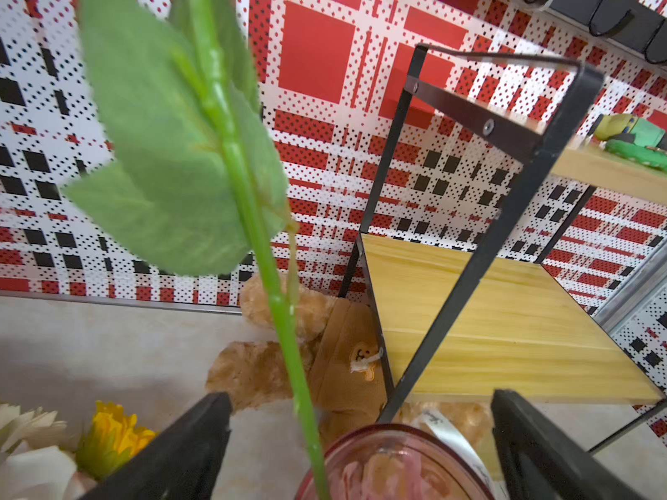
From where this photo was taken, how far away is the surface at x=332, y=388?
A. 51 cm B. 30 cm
B
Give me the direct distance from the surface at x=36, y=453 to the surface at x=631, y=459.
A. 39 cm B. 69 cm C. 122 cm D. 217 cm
B
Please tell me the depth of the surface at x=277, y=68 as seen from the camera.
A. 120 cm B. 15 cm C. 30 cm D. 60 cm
C
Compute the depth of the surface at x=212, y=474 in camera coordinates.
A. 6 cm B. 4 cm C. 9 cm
C
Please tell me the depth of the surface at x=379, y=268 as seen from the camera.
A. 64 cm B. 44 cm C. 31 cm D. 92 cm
C
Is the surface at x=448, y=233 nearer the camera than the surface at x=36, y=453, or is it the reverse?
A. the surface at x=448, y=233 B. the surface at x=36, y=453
B
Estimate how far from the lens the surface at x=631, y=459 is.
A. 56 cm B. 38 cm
B
